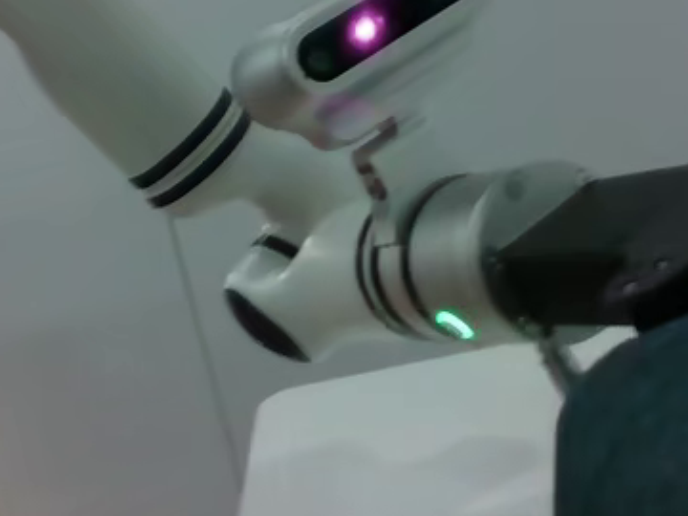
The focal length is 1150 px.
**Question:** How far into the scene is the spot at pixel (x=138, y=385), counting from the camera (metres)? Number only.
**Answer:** 1.66

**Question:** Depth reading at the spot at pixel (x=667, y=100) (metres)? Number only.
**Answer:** 1.47

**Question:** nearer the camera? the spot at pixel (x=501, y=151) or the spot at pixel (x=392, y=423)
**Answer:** spot at pixel (x=392, y=423)

